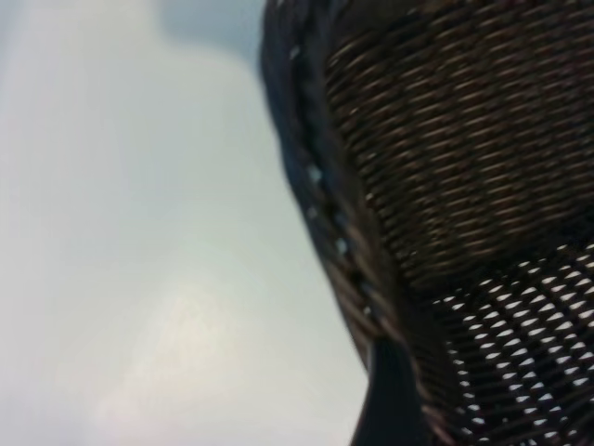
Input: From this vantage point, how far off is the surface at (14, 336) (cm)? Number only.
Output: 21.8
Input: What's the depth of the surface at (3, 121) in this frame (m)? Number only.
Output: 0.191
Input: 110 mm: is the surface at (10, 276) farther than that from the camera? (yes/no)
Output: Yes.
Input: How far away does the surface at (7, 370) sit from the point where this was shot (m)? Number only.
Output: 0.222
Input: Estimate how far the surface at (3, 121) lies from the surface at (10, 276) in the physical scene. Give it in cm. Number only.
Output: 6.7
